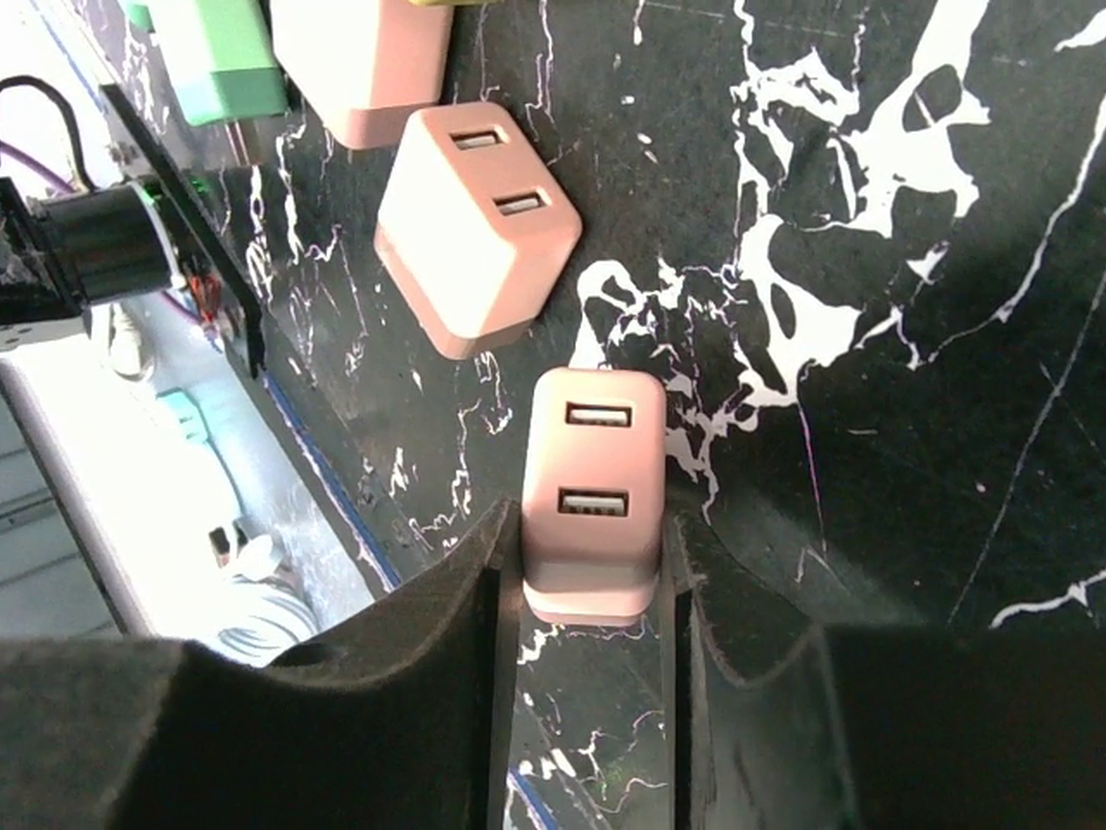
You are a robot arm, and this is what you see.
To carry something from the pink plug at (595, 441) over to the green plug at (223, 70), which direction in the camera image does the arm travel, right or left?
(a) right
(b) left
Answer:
b
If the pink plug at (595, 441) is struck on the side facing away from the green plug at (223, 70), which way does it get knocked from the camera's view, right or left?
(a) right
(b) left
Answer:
b
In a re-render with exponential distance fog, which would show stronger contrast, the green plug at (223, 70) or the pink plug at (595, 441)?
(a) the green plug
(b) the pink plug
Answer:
b
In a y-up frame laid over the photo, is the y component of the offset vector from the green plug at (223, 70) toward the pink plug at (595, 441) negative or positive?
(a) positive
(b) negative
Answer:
b
